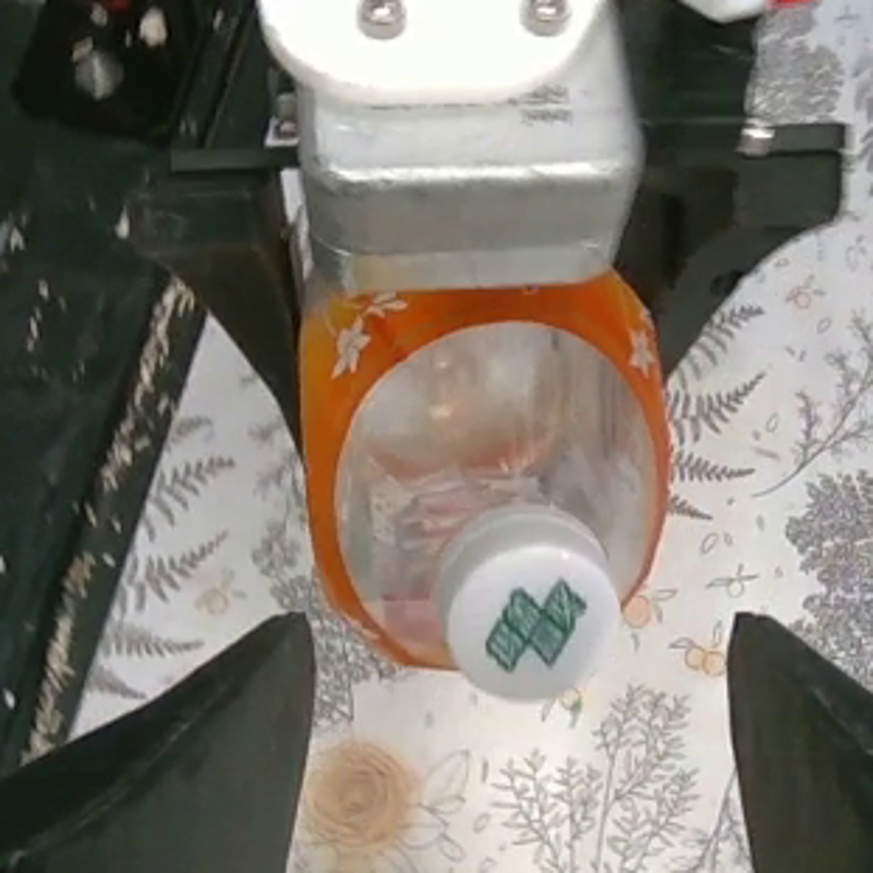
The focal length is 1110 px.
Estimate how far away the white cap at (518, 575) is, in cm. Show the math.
Real size ≈ 3.2 cm
Edges: (497, 508), (556, 696)
Apparent size = √((556 - 497)² + (696 - 508)²) = 197 px
Depth = focal length × real size / apparent size = 1110 × 3.2 / 197 = 18.0 cm
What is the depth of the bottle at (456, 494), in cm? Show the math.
Real size ≈ 7.4 cm
Edges: (310, 506), (665, 478)
Apparent size = √((665 - 310)² + (506 - 478)²) = 356 px
Depth = focal length × real size / apparent size = 1110 × 7.4 / 356 = 23.1 cm
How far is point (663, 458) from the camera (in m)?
0.235
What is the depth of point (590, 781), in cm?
41.8
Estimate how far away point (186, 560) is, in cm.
42.5
